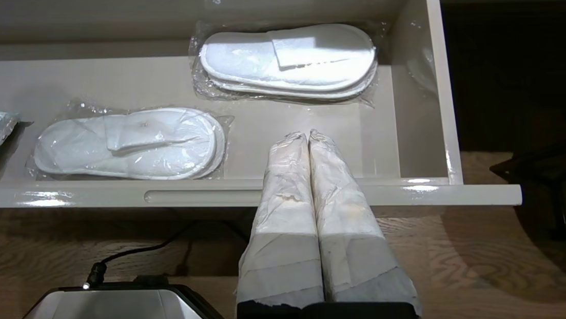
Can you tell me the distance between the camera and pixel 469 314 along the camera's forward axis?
2.666 ft

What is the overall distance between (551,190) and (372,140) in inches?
26.13

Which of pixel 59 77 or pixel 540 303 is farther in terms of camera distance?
pixel 540 303

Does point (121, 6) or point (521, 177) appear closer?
point (121, 6)

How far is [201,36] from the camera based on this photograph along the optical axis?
0.550 metres

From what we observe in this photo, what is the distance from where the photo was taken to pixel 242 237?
866 mm

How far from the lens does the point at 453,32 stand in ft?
3.291

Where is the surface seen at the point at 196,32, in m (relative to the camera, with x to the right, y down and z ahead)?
(-0.142, -0.209, 0.543)

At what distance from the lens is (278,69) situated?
516 mm

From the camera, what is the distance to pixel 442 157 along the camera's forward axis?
370mm

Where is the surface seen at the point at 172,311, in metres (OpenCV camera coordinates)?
(-0.200, 0.275, 0.587)

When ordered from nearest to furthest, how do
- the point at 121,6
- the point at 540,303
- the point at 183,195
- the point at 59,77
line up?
the point at 183,195 → the point at 121,6 → the point at 59,77 → the point at 540,303

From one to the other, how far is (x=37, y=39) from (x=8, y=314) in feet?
2.340

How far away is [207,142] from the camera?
1.602 feet

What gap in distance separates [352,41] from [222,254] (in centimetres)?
60.8

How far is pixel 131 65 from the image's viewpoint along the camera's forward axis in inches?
21.84

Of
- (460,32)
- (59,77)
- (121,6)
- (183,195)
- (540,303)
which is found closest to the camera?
(183,195)

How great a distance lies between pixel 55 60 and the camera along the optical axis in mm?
559

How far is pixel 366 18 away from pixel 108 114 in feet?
1.413

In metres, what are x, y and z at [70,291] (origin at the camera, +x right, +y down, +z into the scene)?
(-0.396, 0.245, 0.600)

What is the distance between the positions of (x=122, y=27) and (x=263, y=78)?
0.246 meters

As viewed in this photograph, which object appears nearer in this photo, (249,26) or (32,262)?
(249,26)

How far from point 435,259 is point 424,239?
0.186 ft
